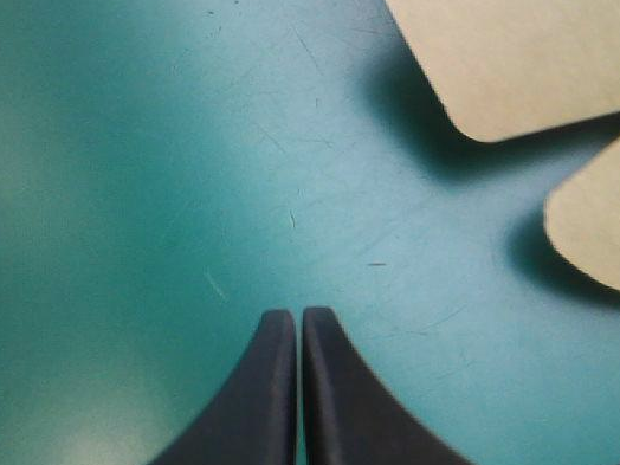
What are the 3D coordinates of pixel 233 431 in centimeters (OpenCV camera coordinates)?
(-1.0, 2.5, 7.6)

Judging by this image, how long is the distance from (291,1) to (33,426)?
257 mm

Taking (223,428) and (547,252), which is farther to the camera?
(547,252)

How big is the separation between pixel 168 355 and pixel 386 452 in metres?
0.24

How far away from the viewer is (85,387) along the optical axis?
0.956ft

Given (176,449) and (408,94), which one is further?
(408,94)

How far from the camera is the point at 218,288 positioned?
0.970 feet

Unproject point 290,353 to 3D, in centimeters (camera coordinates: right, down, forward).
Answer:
(-0.3, 2.0, 9.8)

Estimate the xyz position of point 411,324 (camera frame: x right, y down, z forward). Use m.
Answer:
(0.049, 0.044, 0.289)

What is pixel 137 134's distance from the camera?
312 millimetres

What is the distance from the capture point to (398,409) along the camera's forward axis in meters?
0.08

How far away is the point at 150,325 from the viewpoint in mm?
295

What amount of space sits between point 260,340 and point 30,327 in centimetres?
23.8

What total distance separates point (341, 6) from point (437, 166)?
0.341 ft

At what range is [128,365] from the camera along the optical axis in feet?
0.96

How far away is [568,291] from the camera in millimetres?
288

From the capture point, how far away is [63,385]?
292 millimetres

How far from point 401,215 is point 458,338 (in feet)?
0.21

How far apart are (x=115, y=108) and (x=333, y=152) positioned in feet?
0.40

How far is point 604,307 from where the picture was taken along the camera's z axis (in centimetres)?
28.6

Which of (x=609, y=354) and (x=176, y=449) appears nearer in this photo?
(x=176, y=449)
